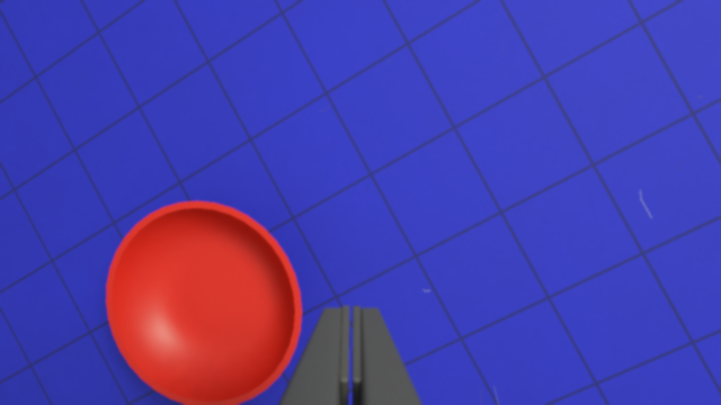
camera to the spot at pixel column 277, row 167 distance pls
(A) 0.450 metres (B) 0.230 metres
(B)
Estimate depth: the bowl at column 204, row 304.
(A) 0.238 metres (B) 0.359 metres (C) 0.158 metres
(A)
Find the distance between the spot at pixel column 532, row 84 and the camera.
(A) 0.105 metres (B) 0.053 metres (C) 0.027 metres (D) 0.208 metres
(D)
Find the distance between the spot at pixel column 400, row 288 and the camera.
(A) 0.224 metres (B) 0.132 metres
(A)
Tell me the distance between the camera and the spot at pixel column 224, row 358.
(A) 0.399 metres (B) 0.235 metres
(B)
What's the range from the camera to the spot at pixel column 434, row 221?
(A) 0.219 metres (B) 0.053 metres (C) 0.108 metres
(A)
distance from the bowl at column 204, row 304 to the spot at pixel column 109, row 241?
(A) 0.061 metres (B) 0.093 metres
(A)
